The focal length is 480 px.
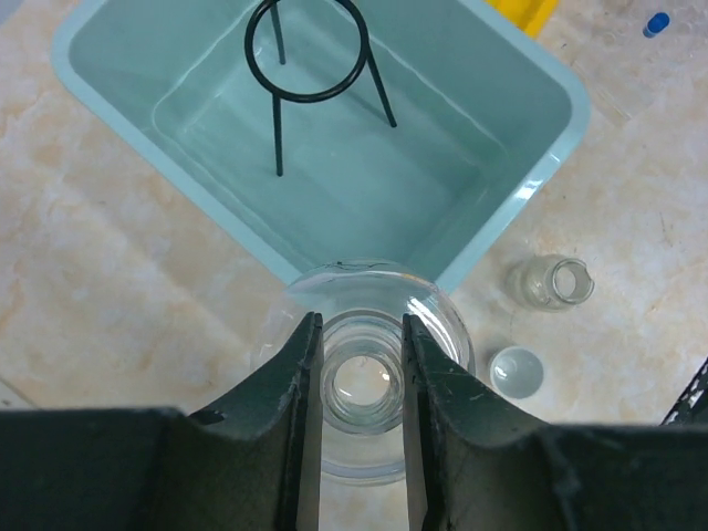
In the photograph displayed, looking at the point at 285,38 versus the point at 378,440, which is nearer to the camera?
the point at 378,440

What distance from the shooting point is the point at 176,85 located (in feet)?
1.277

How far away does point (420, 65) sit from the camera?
0.377 metres

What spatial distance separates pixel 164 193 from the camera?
1.431ft

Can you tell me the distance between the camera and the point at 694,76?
437mm

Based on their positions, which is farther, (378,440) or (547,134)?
(547,134)

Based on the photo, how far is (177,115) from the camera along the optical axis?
0.411 meters

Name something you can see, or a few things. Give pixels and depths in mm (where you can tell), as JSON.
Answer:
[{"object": "large round clear glass flask", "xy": [375, 285]}, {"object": "pale teal plastic bin", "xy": [535, 166], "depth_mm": 285}, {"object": "small narrow-necked clear glass flask", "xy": [550, 282]}, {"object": "small clear glass beaker", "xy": [516, 371]}]

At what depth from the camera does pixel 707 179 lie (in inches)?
16.84

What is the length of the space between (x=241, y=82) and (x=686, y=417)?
0.497 m

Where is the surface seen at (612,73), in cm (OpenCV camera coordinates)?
(24.2, -18.0, 43.8)

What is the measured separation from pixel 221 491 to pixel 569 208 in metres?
0.439

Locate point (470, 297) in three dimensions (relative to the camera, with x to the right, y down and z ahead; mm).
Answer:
(104, 28, 423)

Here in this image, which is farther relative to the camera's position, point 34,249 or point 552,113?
point 34,249

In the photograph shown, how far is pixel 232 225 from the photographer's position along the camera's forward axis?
0.284 meters

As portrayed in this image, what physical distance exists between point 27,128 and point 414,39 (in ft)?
1.185

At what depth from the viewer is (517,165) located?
343 millimetres

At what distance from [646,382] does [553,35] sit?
328 mm
